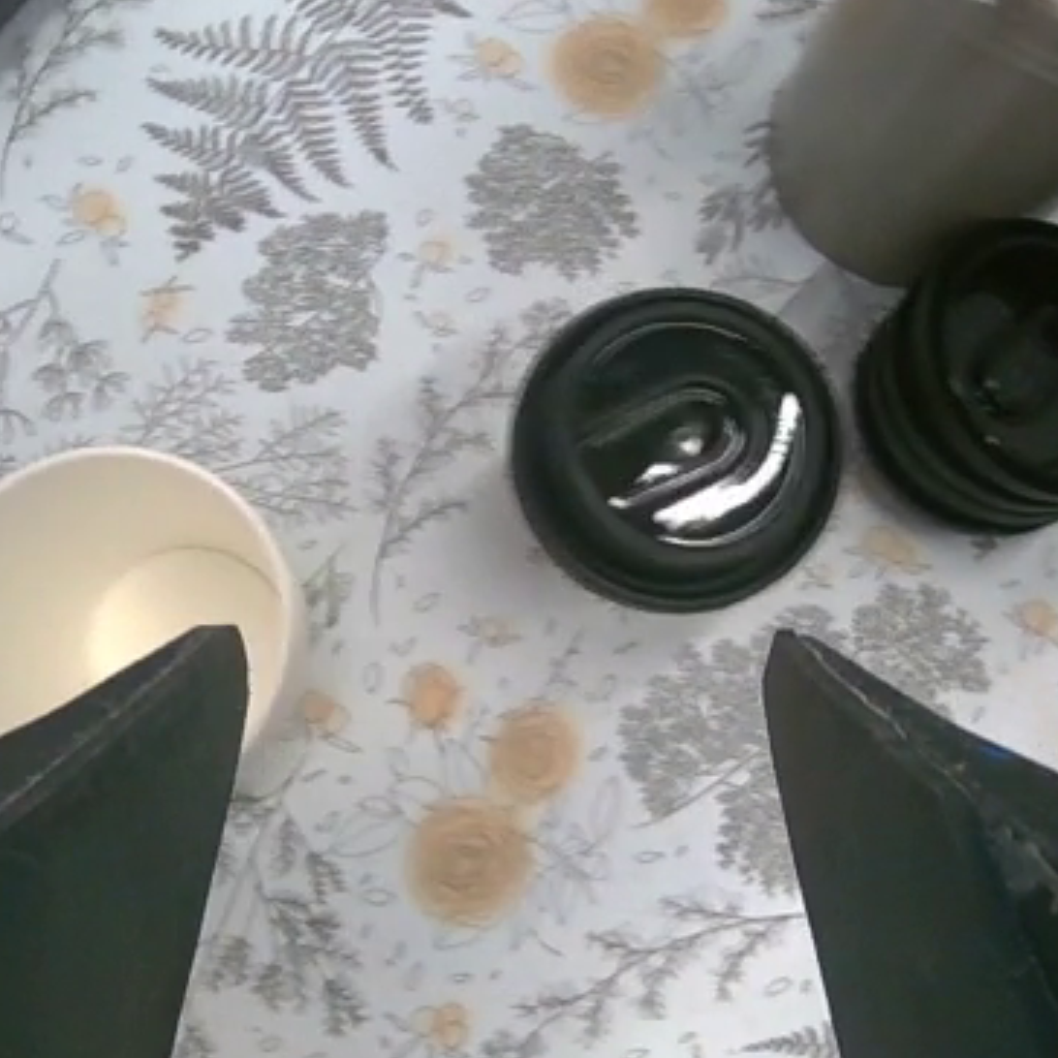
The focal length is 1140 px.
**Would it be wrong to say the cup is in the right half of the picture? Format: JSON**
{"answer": "yes"}

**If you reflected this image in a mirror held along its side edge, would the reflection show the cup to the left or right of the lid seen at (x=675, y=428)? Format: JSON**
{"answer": "right"}

